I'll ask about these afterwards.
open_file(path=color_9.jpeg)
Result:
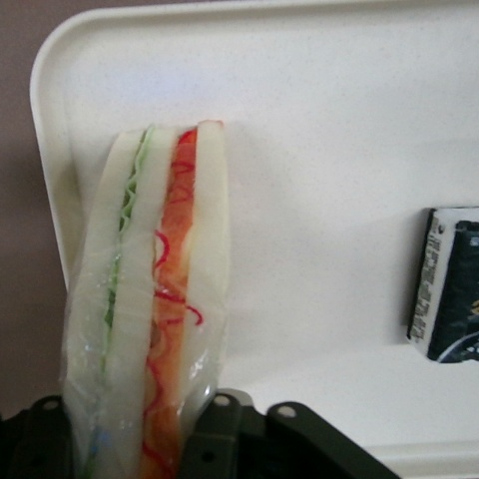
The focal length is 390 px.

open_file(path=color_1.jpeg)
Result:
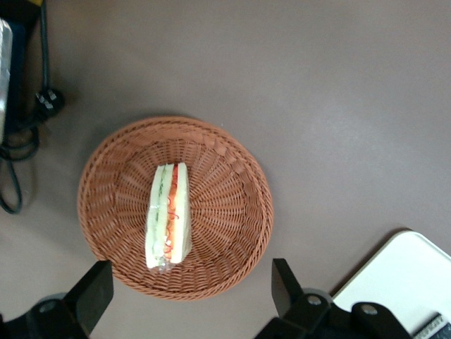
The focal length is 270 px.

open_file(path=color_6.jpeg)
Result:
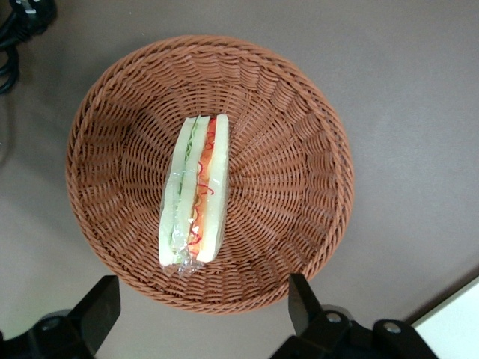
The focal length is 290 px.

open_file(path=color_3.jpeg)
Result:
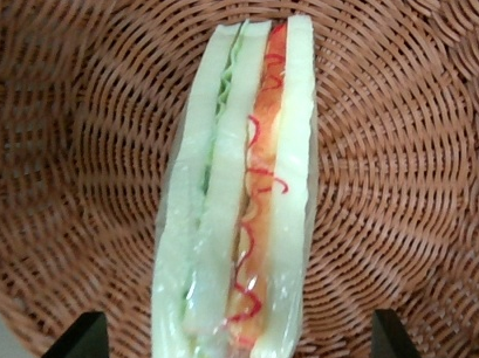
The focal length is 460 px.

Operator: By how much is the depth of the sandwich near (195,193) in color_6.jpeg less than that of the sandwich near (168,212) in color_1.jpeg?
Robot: 11.9 centimetres
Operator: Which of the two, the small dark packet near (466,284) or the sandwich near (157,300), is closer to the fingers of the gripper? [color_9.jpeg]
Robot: the sandwich
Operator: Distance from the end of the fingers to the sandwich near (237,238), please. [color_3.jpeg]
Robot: around 3.5 centimetres
